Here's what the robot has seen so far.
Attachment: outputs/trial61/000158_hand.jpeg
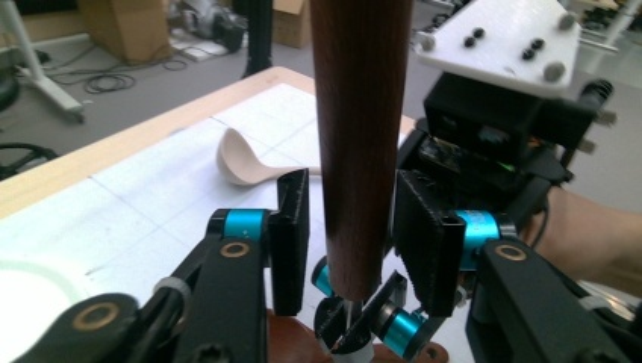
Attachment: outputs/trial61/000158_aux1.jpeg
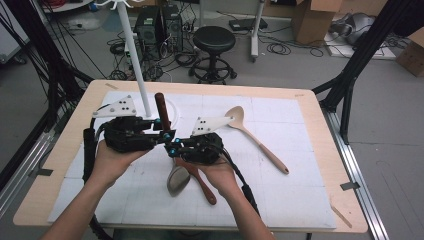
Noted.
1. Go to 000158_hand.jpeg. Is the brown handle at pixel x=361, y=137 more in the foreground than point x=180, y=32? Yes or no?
Yes.
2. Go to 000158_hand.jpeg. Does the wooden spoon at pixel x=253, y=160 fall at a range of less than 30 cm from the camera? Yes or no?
No.
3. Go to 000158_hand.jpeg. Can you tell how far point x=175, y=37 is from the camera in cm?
225.9 cm.
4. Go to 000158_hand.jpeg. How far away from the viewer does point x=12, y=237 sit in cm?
33.2 cm.
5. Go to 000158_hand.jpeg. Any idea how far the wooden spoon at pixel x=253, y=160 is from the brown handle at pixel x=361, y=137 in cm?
40.0 cm.
